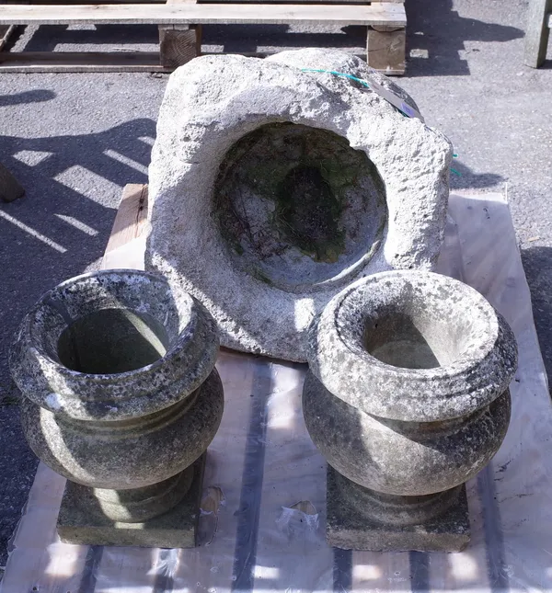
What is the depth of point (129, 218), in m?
3.510
